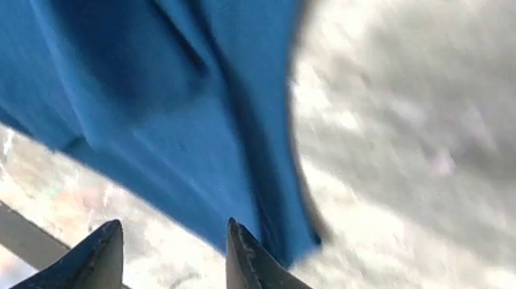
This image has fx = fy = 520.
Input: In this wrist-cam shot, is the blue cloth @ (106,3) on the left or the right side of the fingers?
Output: Pretty sure it's left.
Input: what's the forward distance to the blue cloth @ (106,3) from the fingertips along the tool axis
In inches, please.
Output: Estimated 2.3 in.
